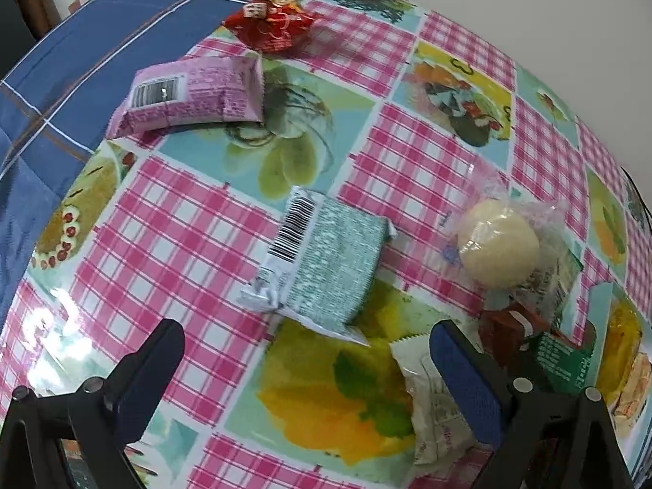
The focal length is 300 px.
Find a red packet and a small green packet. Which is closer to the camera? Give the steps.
Red packet: pixel (273, 20), depth ≈ 17.6 cm
Small green packet: pixel (316, 273), depth ≈ 13.6 cm
Depths: 13.6 < 17.6
Answer: small green packet
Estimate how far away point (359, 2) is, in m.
0.253
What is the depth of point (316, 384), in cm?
14.6
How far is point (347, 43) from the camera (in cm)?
22.4
